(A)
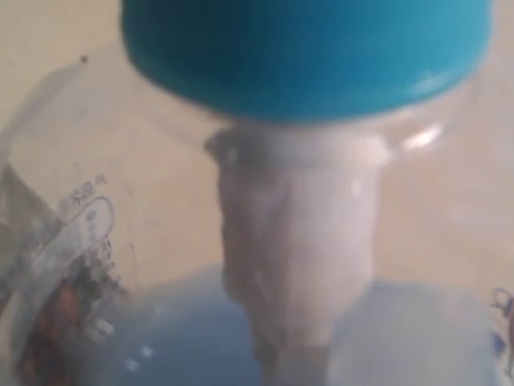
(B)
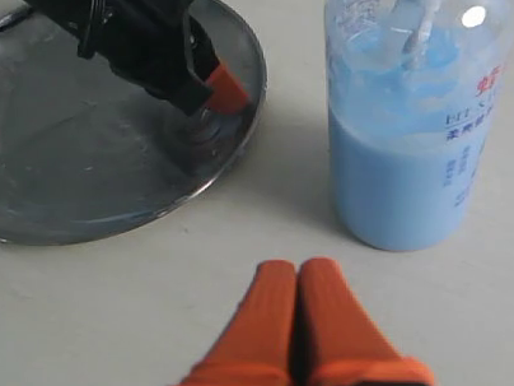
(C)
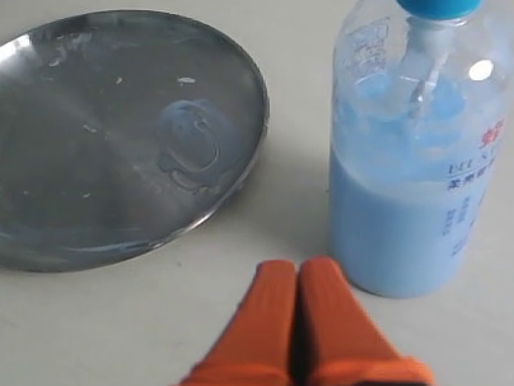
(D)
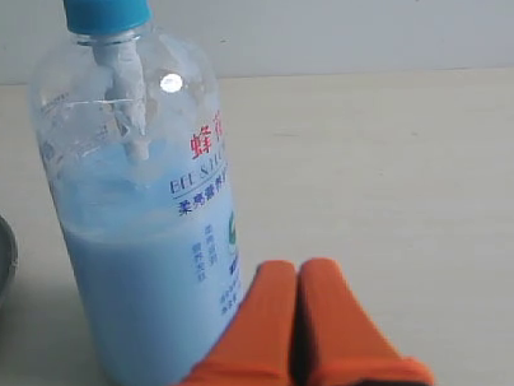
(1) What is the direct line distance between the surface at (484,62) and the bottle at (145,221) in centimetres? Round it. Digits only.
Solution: 51
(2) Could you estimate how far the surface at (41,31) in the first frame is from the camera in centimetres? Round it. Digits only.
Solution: 40
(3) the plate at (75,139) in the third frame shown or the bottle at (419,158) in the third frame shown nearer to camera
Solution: bottle
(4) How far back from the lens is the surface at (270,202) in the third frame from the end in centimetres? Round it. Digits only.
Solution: 42
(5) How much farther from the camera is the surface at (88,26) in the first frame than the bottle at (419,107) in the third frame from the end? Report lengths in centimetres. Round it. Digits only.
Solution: 14
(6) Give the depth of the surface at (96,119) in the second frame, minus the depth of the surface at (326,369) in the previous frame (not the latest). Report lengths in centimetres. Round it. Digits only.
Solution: 39
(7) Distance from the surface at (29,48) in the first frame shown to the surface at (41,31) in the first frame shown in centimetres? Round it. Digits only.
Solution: 2
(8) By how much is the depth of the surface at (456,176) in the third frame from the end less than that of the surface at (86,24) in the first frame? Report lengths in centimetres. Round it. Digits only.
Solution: 9
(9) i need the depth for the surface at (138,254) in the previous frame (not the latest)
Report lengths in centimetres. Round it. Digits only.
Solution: 41
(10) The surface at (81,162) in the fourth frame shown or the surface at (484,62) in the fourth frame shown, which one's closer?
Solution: surface at (81,162) in the fourth frame shown
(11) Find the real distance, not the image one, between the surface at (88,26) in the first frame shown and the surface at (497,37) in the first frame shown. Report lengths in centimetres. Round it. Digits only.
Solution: 28
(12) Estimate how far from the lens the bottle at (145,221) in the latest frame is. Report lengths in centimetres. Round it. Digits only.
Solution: 29
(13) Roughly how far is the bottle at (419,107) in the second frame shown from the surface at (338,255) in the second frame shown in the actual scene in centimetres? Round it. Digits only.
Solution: 14
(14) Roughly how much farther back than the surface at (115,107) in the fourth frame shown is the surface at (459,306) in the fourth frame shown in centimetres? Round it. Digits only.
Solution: 12
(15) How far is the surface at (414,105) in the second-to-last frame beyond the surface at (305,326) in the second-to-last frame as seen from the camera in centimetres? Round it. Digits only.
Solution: 17
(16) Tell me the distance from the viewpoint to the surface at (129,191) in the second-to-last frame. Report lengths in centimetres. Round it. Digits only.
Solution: 45
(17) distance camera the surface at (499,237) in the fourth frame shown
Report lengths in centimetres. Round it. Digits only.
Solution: 44
